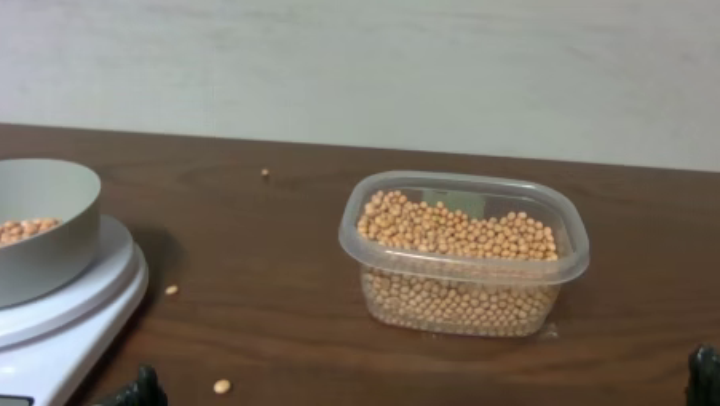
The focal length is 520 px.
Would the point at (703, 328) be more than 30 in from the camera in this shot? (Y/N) N
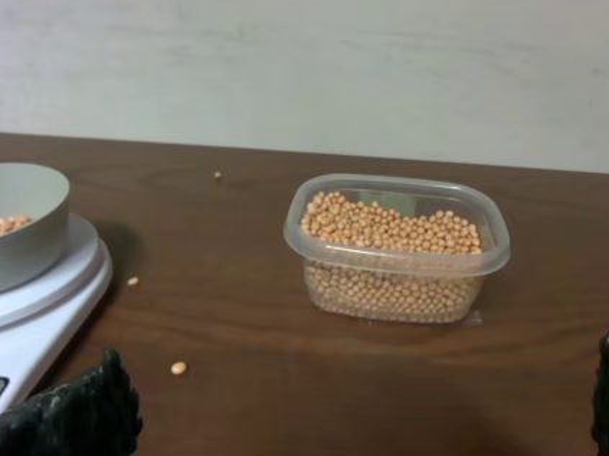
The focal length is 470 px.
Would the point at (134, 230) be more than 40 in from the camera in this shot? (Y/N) N
